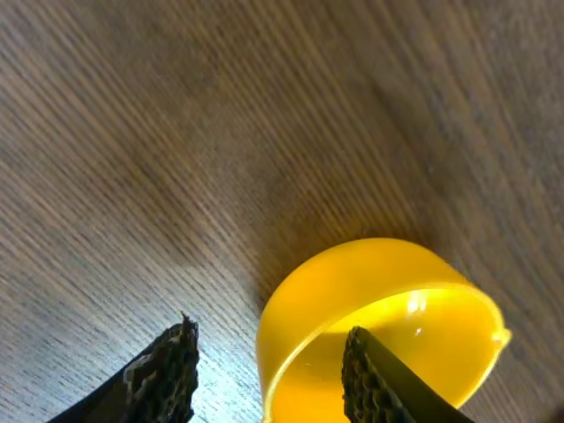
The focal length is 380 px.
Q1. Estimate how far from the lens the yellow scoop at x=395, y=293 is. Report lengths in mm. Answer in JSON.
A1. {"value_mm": 90}

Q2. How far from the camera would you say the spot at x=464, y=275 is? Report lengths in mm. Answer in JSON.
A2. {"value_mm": 135}

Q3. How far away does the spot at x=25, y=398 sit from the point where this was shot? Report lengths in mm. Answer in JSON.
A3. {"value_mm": 115}

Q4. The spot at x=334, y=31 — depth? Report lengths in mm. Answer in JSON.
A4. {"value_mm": 99}

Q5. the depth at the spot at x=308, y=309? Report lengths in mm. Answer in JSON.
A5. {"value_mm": 95}

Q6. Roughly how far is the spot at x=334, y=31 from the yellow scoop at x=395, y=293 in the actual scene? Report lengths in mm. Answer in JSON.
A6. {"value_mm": 68}

